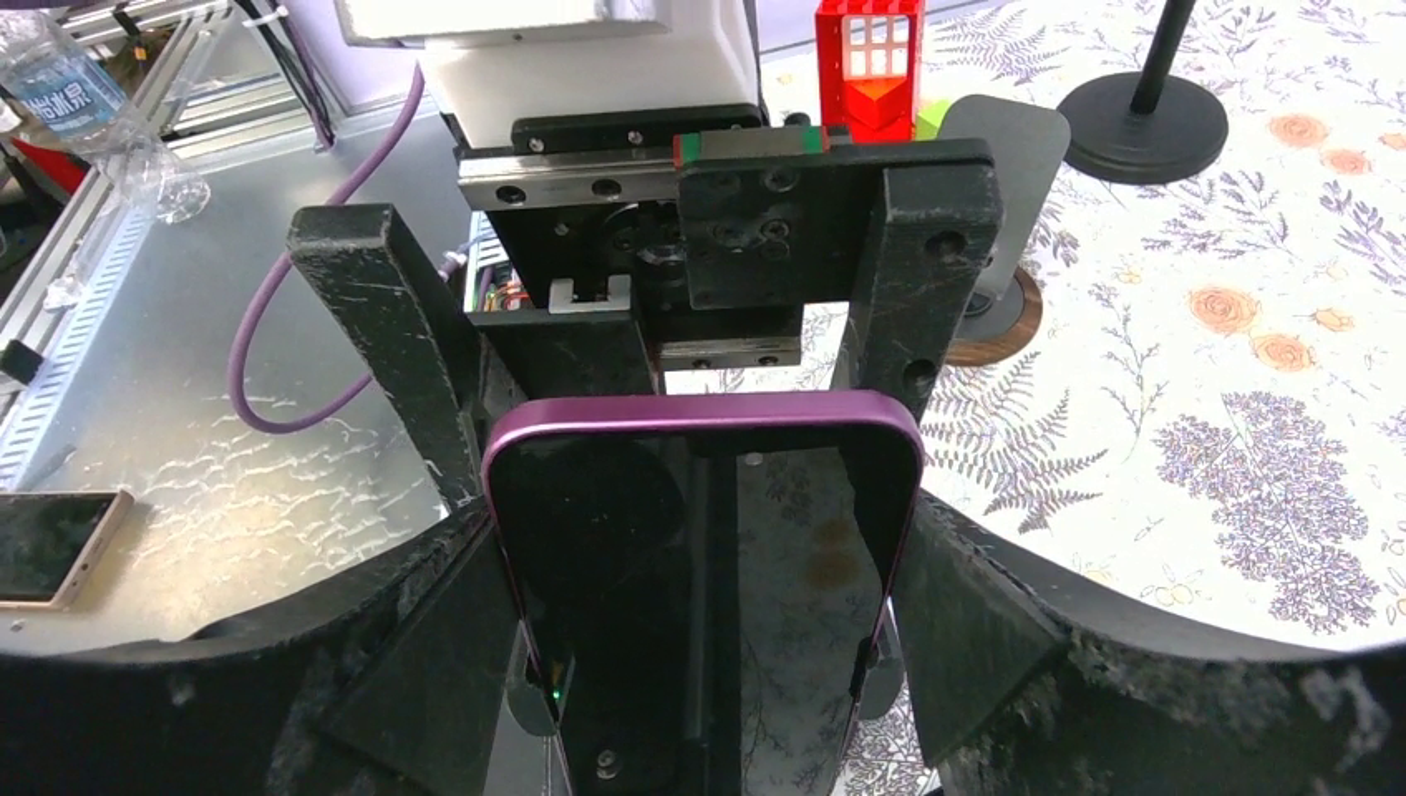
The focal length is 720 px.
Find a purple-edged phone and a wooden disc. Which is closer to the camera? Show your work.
Purple-edged phone: pixel (700, 513), depth ≈ 11.9 cm
Wooden disc: pixel (974, 352), depth ≈ 42.6 cm
Depths: 11.9 < 42.6
Closer to the camera: purple-edged phone
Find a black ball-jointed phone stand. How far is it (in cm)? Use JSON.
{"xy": [1149, 125], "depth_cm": 49.2}
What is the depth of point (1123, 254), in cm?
45.6
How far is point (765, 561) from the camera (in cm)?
12.7
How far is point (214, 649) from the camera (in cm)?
6.1
